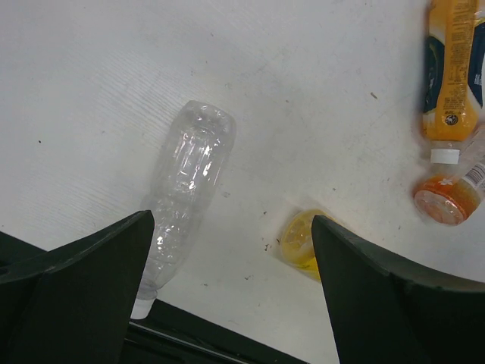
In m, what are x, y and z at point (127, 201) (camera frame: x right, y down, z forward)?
(-0.118, 0.017, 0.309)

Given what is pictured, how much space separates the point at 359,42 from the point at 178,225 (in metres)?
0.313

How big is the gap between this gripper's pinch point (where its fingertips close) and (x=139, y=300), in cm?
18.2

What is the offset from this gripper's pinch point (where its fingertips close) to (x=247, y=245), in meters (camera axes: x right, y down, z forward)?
(0.014, 0.053, 0.203)

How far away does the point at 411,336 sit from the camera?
0.209 feet

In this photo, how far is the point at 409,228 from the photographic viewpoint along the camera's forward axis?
1.378 feet

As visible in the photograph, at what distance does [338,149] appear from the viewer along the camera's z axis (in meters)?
0.374

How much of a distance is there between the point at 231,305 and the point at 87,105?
0.270 metres

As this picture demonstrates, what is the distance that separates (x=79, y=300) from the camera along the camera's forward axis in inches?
3.36

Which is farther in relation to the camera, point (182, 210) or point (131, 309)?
point (182, 210)

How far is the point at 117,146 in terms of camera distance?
0.985 feet

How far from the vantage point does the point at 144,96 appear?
0.303 m

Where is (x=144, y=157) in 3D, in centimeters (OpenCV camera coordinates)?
(-10.0, -2.8, 30.9)

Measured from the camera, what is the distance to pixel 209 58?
12.51 inches

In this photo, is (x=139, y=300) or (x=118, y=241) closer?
(x=118, y=241)

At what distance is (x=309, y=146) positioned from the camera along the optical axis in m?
0.362

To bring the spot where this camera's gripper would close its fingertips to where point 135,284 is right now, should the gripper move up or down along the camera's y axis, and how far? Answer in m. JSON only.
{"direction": "down", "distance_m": 0.026}

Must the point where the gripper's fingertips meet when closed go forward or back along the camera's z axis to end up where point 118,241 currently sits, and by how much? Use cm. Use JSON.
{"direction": "back", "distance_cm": 3.8}

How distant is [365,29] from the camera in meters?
0.369

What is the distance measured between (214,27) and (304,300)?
34.1 centimetres

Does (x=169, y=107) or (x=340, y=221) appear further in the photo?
(x=340, y=221)

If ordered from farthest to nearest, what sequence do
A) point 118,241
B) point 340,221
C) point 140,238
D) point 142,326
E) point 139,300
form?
1. point 340,221
2. point 142,326
3. point 139,300
4. point 140,238
5. point 118,241

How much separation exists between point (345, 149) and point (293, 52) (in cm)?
13.4

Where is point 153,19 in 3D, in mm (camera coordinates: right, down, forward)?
(-88, -167, 298)

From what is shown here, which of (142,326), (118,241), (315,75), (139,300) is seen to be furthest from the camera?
(315,75)

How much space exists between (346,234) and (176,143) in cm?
23.9

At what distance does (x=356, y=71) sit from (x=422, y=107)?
0.381 ft
